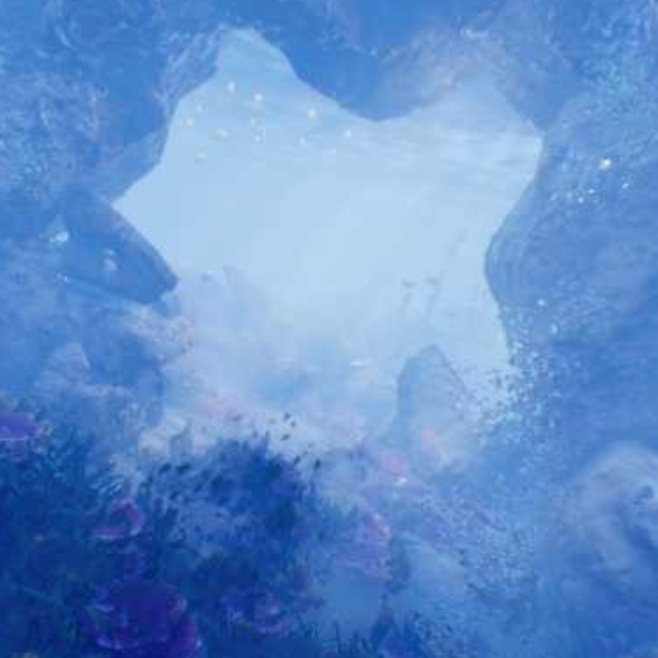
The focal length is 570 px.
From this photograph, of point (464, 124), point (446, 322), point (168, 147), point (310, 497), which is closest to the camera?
point (310, 497)

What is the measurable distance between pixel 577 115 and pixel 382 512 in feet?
33.8

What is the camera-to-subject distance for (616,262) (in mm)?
12327

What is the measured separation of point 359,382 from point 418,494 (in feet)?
41.0

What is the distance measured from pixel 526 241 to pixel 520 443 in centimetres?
518

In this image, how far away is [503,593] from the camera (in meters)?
10.4

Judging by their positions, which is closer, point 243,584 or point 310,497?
point 243,584

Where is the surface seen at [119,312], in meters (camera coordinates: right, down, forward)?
(-5.04, -0.36, 13.24)

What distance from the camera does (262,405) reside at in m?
22.0

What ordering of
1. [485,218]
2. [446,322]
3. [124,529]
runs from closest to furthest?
[124,529] < [446,322] < [485,218]

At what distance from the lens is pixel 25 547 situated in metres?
5.25

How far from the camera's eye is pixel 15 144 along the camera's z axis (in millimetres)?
12190

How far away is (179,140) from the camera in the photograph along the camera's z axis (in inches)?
2166

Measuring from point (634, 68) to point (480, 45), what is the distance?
145 inches

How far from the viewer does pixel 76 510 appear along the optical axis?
20.0ft

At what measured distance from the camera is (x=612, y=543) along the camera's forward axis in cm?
1001

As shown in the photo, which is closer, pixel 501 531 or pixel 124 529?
pixel 124 529

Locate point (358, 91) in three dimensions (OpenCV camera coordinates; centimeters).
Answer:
(70, -628, 1605)

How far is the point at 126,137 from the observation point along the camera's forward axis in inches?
562

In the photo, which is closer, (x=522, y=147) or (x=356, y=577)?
(x=356, y=577)

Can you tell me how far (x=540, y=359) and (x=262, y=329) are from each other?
47.5ft

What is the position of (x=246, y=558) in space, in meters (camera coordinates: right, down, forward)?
(-1.22, 3.39, 7.96)

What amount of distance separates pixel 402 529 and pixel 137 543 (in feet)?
23.6
